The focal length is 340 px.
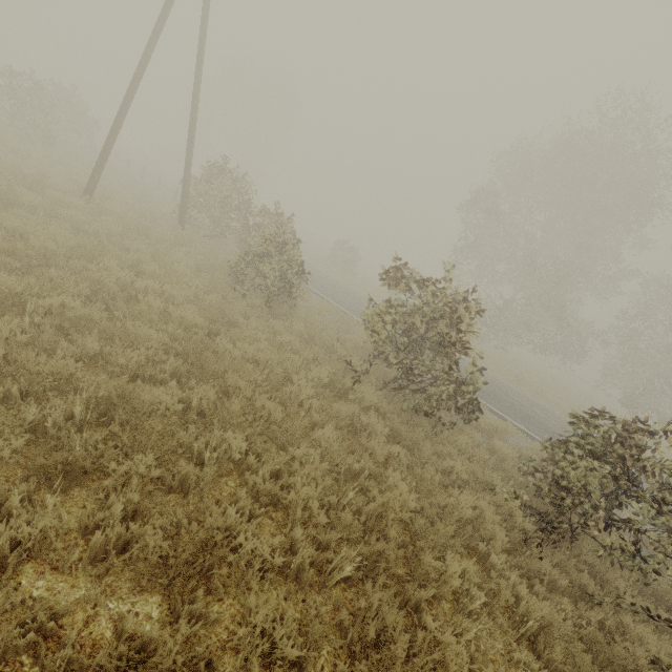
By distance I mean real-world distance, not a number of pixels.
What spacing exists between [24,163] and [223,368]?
1430 cm

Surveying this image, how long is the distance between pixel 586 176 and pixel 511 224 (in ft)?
15.6

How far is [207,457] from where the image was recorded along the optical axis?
405 centimetres

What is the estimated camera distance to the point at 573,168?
21.5 meters

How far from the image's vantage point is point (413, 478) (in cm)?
523

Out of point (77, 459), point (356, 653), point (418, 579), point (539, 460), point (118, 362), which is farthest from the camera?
point (539, 460)

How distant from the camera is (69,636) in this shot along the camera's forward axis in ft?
7.41

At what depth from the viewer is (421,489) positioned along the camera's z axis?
17.9 ft

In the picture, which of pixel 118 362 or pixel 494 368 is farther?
pixel 494 368

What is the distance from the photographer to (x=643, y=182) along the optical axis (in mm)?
21484

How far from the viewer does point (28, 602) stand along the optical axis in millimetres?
2453

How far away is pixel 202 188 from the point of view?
15.3m

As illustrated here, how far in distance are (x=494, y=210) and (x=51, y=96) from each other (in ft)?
86.5

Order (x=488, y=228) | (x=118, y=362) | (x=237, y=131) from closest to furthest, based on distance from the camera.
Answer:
(x=118, y=362) < (x=488, y=228) < (x=237, y=131)

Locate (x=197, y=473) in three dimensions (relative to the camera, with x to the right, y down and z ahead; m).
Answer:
(-1.55, 1.54, 3.78)

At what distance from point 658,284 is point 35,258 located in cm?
3393

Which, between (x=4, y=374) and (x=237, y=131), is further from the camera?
(x=237, y=131)

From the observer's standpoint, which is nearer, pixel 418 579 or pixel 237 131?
pixel 418 579

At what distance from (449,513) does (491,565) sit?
32.2 inches

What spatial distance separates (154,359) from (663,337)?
2866 cm

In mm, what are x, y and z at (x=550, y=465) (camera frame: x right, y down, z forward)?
(4486, 2709, 7020)
